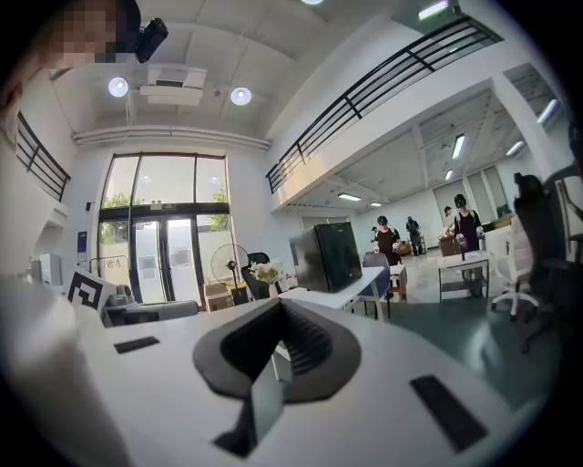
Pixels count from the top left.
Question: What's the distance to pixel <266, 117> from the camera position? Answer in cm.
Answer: I'd say 373.6 centimetres.

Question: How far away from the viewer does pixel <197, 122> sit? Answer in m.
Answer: It's 3.081 metres away.

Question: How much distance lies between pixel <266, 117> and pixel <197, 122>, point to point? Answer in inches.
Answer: They're about 87.1 inches apart.

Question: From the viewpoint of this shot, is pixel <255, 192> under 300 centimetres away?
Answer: No.

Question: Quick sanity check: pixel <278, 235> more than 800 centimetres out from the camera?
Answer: No.

